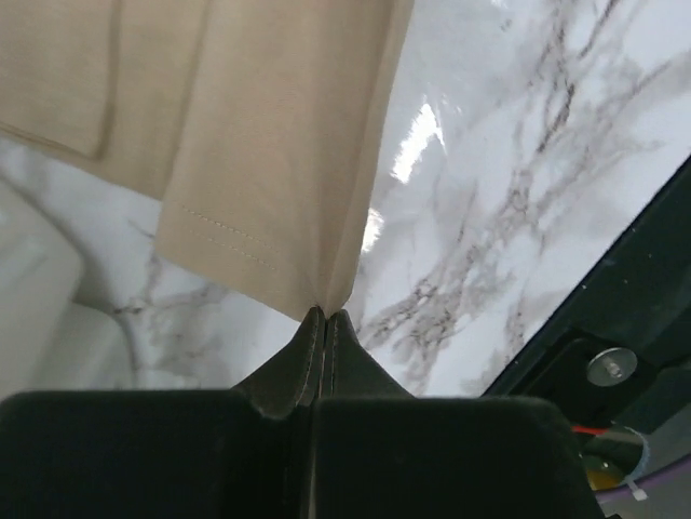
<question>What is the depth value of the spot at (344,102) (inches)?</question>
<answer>7.2</answer>
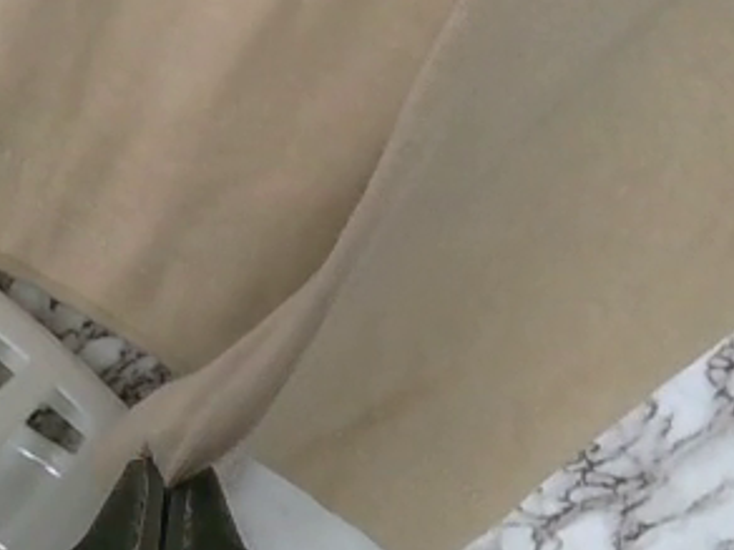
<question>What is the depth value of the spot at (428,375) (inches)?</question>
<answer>9.0</answer>
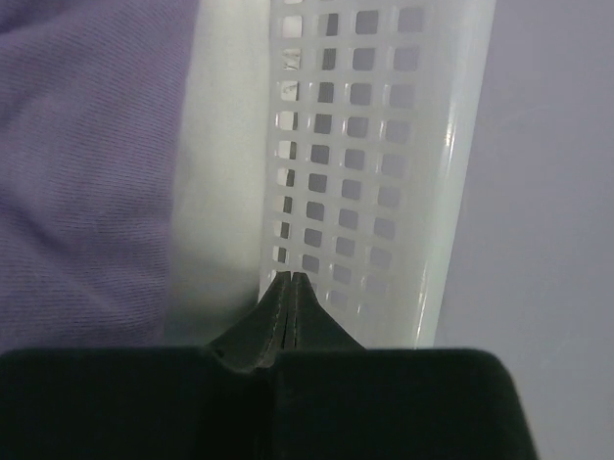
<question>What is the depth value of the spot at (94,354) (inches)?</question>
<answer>1.4</answer>
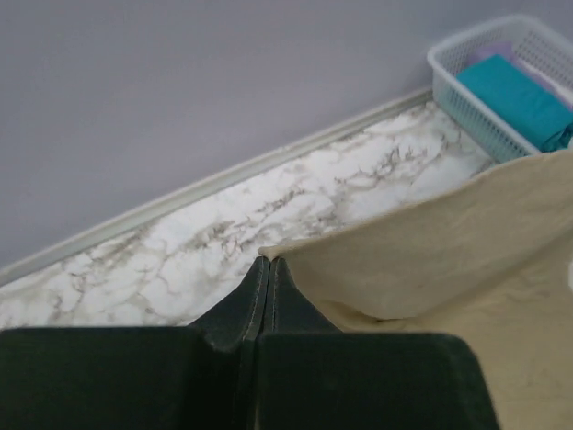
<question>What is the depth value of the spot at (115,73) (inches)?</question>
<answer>17.5</answer>
